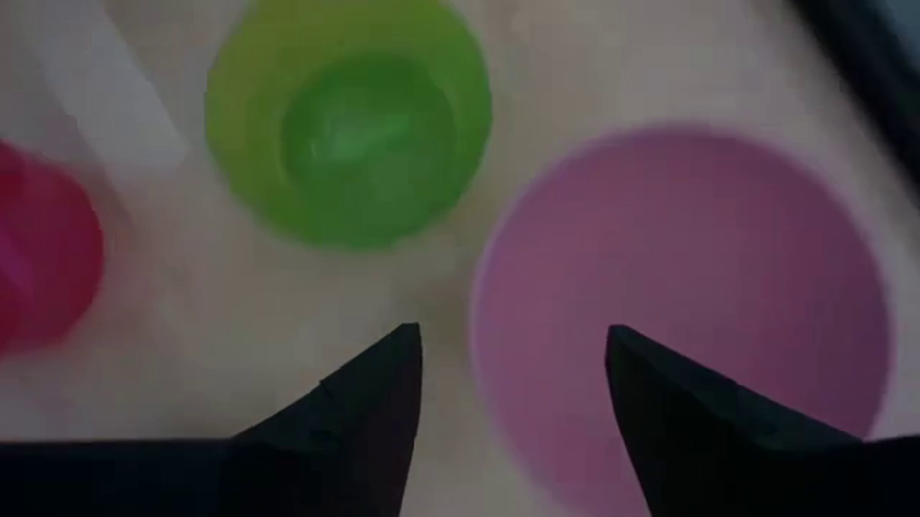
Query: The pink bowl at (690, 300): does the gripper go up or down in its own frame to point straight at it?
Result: down
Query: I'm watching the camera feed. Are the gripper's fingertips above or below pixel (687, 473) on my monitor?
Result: above
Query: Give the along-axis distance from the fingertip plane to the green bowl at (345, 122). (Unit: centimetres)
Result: approx. 15.1 centimetres
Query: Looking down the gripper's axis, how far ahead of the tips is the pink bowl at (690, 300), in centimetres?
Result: approx. 9.8 centimetres
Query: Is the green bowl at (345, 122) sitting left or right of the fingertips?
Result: left
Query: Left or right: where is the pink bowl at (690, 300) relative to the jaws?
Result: right
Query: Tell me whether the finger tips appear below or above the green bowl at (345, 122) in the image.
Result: below
